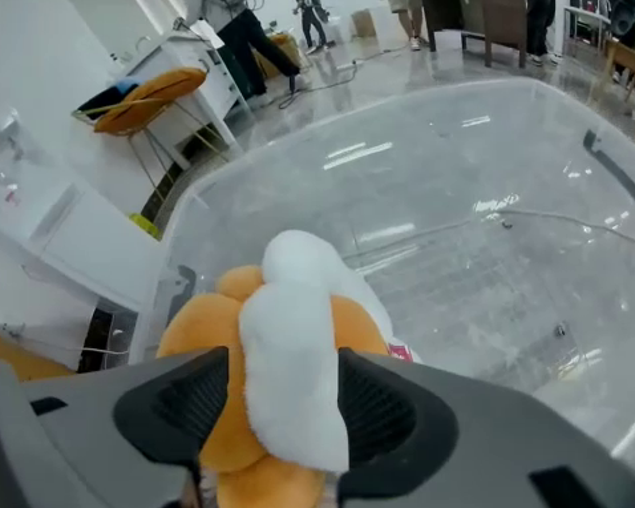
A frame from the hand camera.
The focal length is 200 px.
Q1. From the camera's point of view, which is nearer: pixel <165, 164> or pixel <145, 95>?
A1. Pixel <145, 95>

Q2. Which is at less depth: pixel <234, 127> or pixel <140, 111>?
A2. Pixel <140, 111>

Q3. camera to pixel <221, 88> longer than camera to pixel <408, 85>?
A3. Yes

Q4. depth from camera for pixel <214, 99>
Use centimetres.
A4. 111.1 centimeters

Q5. Can you measure pixel <214, 99> to pixel <221, 88> (centimetres)?
A5. 31.6 centimeters

